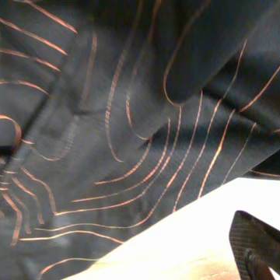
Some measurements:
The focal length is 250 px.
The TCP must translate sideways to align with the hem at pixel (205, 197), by 2.2 inches right.
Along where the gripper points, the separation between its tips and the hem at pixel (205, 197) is 2.0 inches.
